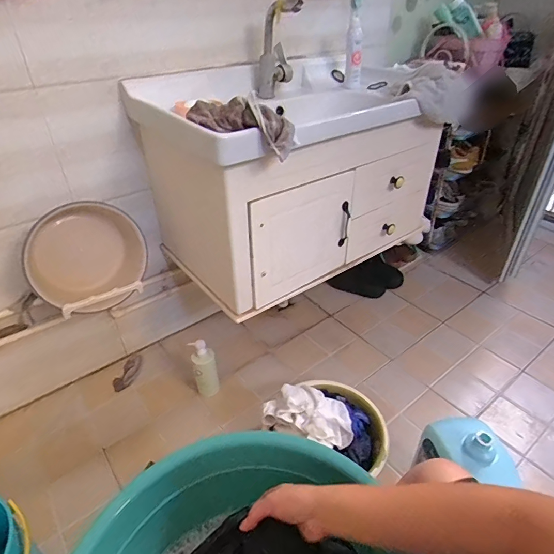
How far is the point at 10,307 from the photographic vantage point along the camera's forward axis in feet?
3.439

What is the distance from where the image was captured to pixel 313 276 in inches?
45.87

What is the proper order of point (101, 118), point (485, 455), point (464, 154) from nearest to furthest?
point (485, 455), point (101, 118), point (464, 154)

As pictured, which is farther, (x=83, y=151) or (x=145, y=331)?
(x=145, y=331)

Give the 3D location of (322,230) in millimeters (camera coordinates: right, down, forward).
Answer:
(130, -133, 1115)

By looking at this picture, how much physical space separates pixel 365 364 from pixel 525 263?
105.7 centimetres

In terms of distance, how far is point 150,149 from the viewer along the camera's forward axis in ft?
3.367

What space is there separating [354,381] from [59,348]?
962mm

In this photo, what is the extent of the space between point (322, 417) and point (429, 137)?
2.785 feet

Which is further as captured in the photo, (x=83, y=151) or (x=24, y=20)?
(x=83, y=151)

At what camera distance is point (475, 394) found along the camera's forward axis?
126.3cm

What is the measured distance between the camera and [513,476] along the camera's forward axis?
72.3cm

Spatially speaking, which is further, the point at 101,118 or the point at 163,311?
the point at 163,311

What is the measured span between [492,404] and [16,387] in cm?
147.7

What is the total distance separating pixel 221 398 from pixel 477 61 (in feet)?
4.851

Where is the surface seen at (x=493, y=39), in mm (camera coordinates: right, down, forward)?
(748, -821, 1349)

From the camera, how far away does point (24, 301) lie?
1.064 metres

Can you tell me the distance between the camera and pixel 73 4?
0.865 metres

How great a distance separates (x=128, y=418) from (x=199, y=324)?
1.443ft

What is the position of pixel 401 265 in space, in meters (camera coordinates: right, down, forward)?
(0.597, -0.056, 1.878)

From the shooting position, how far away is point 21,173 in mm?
928

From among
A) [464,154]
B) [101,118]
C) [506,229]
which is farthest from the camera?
[506,229]

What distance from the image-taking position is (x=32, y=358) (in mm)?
1206
